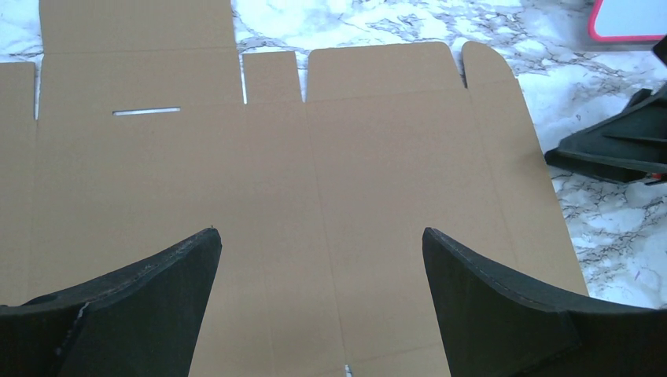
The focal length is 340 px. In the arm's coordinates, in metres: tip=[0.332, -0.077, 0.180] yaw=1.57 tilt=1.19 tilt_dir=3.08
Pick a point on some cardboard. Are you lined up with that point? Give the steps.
Cardboard: at (403, 153)
Where the gripper would land if lowered straight down: (300, 270)
Error right in the image ≈ 0.103 m
Error up in the image ≈ 0.119 m
Image right, in the arm's axes = (cos(yaw), sin(yaw)) = (cos(1.57), sin(1.57)) = (0.001, 1.000)
Image up, in the arm's axes = (-sin(yaw), cos(yaw)) = (-1.000, 0.001)
Move = error right · image right + error up · image up = 0.103 · (0.001, 1.000) + 0.119 · (-1.000, 0.001) = (-0.119, 0.103) m
Target = tip + move = (0.332, -0.077) + (-0.119, 0.103) = (0.213, 0.026) m
Distance to move = √((-0.119)² + 0.103²) = 0.157 m
Lined up (within 0.02 m)? 0.157 ≥ 0.02, so no
